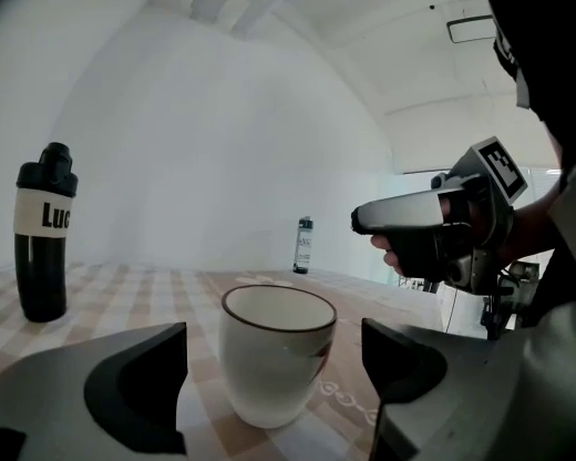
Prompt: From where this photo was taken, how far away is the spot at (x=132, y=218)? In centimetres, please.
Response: 37.3 cm.

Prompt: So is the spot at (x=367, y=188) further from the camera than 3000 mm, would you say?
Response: Nope.

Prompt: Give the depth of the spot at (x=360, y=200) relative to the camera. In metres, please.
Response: 1.302 m.

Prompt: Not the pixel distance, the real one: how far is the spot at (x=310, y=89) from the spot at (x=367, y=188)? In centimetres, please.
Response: 91.6 cm.

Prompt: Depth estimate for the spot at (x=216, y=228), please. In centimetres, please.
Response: 55.3 cm.

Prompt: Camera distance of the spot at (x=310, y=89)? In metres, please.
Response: 0.897 m.

